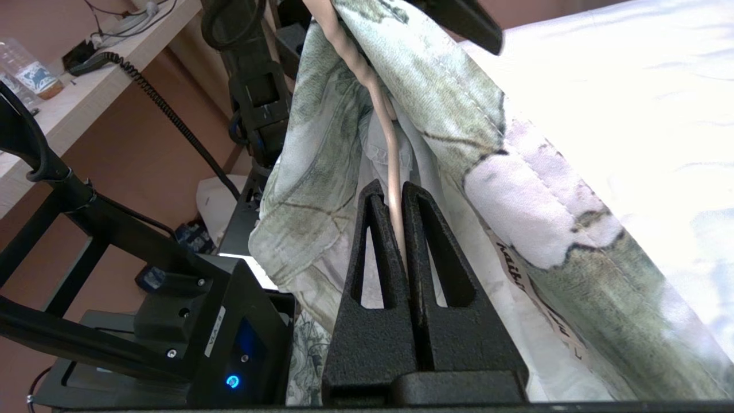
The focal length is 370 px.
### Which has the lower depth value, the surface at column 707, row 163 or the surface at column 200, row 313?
surface at column 200, row 313

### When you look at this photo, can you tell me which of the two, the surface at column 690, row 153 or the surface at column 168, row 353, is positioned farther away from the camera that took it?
surface at column 690, row 153

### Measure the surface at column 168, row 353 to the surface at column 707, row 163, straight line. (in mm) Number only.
562

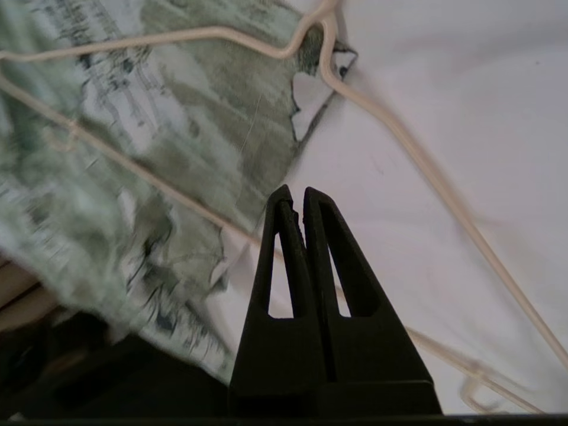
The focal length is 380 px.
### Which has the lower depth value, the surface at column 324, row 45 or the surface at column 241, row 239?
surface at column 324, row 45

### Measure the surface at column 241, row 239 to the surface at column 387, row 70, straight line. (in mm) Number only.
119

